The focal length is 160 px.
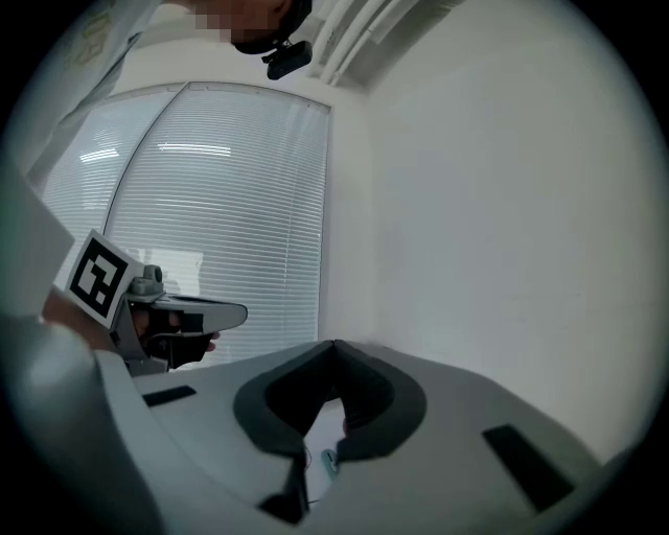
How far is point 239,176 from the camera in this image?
2.020ft

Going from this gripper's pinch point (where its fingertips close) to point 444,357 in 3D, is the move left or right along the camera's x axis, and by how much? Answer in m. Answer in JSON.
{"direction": "right", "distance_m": 0.371}

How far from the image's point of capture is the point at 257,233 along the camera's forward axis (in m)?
0.63

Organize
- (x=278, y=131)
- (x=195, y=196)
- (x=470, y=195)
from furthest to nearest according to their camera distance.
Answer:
(x=278, y=131) > (x=195, y=196) > (x=470, y=195)

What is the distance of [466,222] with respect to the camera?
0.40 meters

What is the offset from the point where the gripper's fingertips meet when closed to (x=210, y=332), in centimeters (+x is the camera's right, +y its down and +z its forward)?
(-12.5, 1.8, 2.9)

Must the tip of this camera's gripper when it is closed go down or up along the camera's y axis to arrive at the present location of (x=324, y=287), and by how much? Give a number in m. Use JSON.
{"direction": "down", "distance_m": 0.045}

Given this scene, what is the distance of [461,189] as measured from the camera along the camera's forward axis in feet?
1.35

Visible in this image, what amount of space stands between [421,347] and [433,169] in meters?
0.69

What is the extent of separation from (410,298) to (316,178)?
74.1cm

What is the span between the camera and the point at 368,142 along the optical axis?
3.093 feet

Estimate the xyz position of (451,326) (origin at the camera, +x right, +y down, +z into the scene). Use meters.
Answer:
(0.373, 0.194, 0.422)

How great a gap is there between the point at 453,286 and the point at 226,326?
57.6cm

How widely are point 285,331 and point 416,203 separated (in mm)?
775

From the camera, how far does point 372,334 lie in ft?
2.51

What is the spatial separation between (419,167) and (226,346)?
1104 millimetres

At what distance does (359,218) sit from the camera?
0.82 metres

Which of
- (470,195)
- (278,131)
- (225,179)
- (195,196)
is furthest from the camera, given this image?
(278,131)

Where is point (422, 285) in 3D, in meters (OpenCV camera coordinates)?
(0.327, 0.074, 0.541)

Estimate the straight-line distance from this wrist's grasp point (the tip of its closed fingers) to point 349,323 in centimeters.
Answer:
66.0

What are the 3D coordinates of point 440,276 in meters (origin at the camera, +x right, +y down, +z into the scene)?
(0.361, 0.035, 0.480)

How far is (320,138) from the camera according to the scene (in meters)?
0.82

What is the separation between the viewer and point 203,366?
47.2 cm

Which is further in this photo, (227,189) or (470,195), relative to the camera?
(227,189)

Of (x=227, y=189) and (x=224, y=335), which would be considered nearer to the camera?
(x=224, y=335)

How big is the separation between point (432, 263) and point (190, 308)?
0.63 meters
